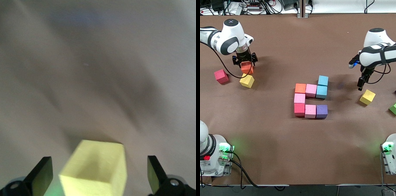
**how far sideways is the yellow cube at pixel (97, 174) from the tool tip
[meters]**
Left 0.003 m.

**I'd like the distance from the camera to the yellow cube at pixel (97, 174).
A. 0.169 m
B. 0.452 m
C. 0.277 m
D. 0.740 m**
A

